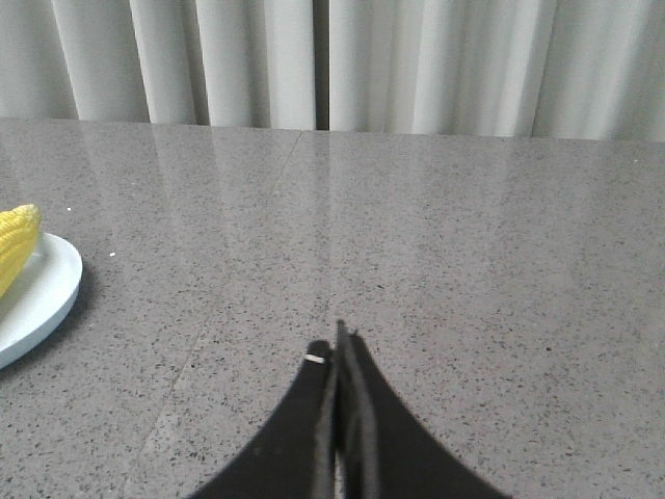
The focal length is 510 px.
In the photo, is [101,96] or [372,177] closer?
[372,177]

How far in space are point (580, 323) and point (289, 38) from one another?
49.9cm

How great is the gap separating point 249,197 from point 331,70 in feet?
0.838

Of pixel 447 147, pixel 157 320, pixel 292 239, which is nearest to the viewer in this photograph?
pixel 157 320

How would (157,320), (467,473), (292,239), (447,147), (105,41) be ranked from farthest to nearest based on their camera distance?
(105,41) → (447,147) → (292,239) → (157,320) → (467,473)

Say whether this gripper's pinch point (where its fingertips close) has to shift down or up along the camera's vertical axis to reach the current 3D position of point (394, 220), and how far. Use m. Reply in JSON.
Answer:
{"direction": "up", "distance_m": 0.048}

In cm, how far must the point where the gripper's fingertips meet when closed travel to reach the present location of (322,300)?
27.3

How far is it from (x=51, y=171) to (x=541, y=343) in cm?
55.0

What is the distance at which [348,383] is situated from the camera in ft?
0.298

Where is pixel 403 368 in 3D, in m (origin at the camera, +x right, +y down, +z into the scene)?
(0.048, 0.084, 0.329)

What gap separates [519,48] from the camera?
0.648 meters

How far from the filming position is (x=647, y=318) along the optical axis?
37.1 centimetres

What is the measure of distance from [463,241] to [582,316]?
12.1 centimetres

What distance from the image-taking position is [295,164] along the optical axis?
617mm

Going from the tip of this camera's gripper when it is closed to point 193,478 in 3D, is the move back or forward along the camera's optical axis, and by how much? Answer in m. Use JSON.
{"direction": "forward", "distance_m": 0.148}

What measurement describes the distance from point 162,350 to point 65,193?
292 millimetres

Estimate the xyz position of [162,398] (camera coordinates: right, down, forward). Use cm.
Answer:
(-10.0, 9.7, 30.9)

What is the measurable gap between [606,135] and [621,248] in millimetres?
299

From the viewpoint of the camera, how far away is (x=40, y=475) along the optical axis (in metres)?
0.266

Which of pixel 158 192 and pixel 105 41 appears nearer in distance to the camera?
pixel 158 192

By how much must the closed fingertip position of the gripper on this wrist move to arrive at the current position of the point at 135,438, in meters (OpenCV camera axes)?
(-0.110, 0.079, 0.169)

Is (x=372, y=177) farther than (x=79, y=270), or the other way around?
(x=372, y=177)

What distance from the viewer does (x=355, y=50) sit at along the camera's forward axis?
0.679 meters

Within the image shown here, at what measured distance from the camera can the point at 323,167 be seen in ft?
1.995

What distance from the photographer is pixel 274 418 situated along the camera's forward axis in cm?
8.1

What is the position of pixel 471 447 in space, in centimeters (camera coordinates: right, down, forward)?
(7.7, 11.4, 28.0)

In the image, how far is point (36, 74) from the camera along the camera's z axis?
757 mm
